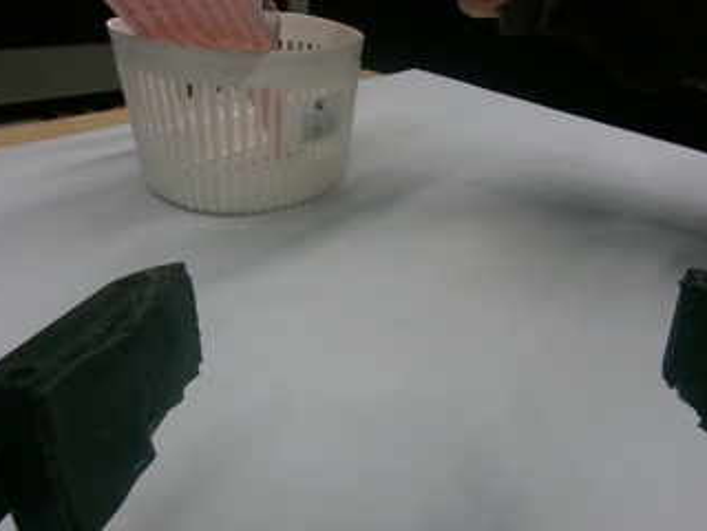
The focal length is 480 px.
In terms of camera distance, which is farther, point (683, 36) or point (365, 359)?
point (683, 36)

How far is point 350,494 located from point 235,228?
18.6 centimetres

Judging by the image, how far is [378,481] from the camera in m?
0.171

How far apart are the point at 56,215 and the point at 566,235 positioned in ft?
1.089

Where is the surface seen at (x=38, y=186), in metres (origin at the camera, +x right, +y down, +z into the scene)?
(-0.206, -0.051, 0.326)

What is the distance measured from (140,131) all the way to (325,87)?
11.6cm

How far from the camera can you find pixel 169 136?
0.286 meters

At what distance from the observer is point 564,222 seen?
34.8 centimetres

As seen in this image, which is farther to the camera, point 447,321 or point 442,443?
point 447,321

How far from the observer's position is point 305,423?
189 mm

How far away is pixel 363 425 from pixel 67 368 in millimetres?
146

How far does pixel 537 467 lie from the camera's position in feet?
0.587

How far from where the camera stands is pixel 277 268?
0.272 meters

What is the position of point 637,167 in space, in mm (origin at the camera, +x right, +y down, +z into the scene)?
(282, -98, 458)

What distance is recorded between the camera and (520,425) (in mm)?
194

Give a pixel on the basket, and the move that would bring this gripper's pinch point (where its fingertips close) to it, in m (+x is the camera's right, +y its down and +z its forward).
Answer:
(237, 122), offset (-0.082, -0.088, 0.163)

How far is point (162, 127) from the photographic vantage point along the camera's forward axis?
0.285m
